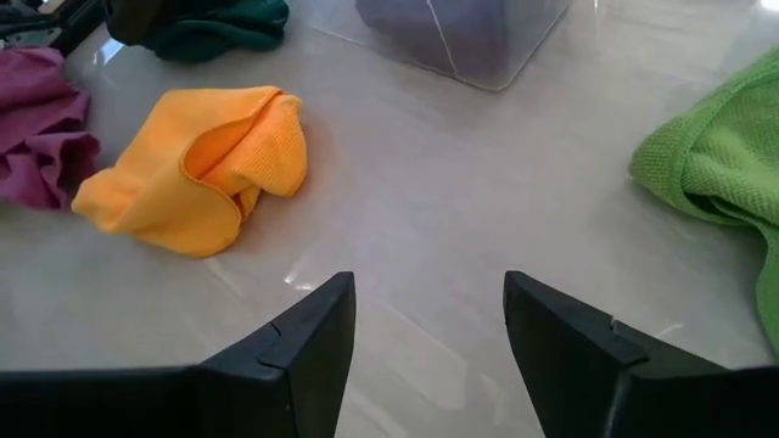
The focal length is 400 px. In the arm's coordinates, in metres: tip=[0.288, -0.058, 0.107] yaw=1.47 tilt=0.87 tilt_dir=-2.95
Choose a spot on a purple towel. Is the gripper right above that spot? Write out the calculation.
Purple towel: pixel (50, 150)
Spot straight below the gripper: (488, 349)
Offset right in the picture ≈ -0.352 m
Offset up in the picture ≈ 0.175 m
Picture right, in the arm's axes = (cos(yaw), sin(yaw)) = (cos(1.47), sin(1.47)) = (0.101, 0.995)
Picture up, in the arm's axes = (-sin(yaw), cos(yaw)) = (-0.995, 0.101)
Move = offset right × picture right + offset up × picture up = -0.352 × (0.101, 0.995) + 0.175 × (-0.995, 0.101) = (-0.210, -0.333) m
Target = tip + move = (0.288, -0.058) + (-0.210, -0.333) = (0.078, -0.391) m
Distance to move = √((-0.210)² + (-0.333)²) = 0.394 m
Lined up (within 0.02 m)? 0.394 ≥ 0.02, so no
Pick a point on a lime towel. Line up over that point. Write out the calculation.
Lime towel: pixel (704, 163)
Spot straight below the gripper: (488, 349)
Offset right in the picture ≈ 0.113 m
Offset up in the picture ≈ 0.075 m
Picture right, in the arm's axes = (cos(yaw), sin(yaw)) = (cos(1.47), sin(1.47)) = (0.101, 0.995)
Picture up, in the arm's axes = (-sin(yaw), cos(yaw)) = (-0.995, 0.101)
Move = offset right × picture right + offset up × picture up = 0.113 × (0.101, 0.995) + 0.075 × (-0.995, 0.101) = (-0.063, 0.120) m
Target = tip + move = (0.288, -0.058) + (-0.063, 0.120) = (0.225, 0.062) m
Distance to move = √((-0.063)² + 0.120²) = 0.136 m
Lined up to begin with (within 0.02 m)? 0.136 ≥ 0.02, so no
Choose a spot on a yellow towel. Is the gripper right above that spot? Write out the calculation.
Yellow towel: pixel (214, 151)
Spot straight below the gripper: (488, 349)
Offset right in the picture ≈ -0.163 m
Offset up in the picture ≈ 0.129 m
Picture right, in the arm's axes = (cos(yaw), sin(yaw)) = (cos(1.47), sin(1.47)) = (0.101, 0.995)
Picture up, in the arm's axes = (-sin(yaw), cos(yaw)) = (-0.995, 0.101)
Move = offset right × picture right + offset up × picture up = -0.163 × (0.101, 0.995) + 0.129 × (-0.995, 0.101) = (-0.145, -0.149) m
Target = tip + move = (0.288, -0.058) + (-0.145, -0.149) = (0.143, -0.207) m
Distance to move = √((-0.145)² + (-0.149)²) = 0.208 m
Lined up (within 0.02 m)? 0.208 ≥ 0.02, so no
